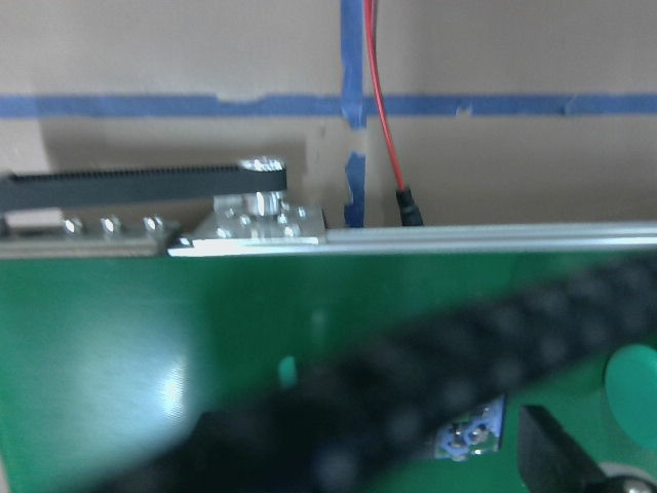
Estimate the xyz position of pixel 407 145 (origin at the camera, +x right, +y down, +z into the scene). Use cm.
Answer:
(3.7, -5.0, 23.0)

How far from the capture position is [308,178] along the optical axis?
0.232 metres

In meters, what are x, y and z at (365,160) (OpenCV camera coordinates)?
(0.017, -0.043, 0.231)

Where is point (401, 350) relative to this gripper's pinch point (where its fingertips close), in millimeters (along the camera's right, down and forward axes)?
(12, -22, 6)

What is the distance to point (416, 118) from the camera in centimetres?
22.7

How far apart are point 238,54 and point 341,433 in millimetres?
165

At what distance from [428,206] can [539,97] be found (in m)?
0.073

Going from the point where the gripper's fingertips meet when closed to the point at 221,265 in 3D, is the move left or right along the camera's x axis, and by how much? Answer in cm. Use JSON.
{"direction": "left", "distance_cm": 5.2}

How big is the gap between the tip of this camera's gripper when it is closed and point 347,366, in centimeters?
1.9

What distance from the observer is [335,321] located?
179mm

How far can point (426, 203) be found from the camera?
0.240 meters

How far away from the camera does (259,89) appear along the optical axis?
0.717 feet

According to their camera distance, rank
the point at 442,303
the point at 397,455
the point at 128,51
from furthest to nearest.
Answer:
the point at 128,51 > the point at 442,303 > the point at 397,455

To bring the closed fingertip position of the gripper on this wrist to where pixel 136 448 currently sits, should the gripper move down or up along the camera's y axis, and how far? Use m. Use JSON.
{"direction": "down", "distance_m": 0.023}

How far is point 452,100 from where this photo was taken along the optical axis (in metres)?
0.226

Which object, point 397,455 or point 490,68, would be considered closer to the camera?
point 397,455

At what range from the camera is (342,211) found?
0.780 feet

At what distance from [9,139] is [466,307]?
0.215 metres

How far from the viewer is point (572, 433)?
20.0 centimetres

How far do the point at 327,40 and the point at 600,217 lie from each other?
16.5cm

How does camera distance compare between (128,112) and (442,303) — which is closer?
(442,303)

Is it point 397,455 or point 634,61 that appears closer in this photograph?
point 397,455

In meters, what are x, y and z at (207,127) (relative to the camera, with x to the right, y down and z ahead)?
(-0.058, -0.056, 0.222)

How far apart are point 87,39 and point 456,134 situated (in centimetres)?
17.2

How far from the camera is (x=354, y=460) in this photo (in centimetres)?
14.9

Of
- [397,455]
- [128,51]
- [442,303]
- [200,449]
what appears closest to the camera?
[200,449]

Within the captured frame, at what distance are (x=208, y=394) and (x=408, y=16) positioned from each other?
0.183 m
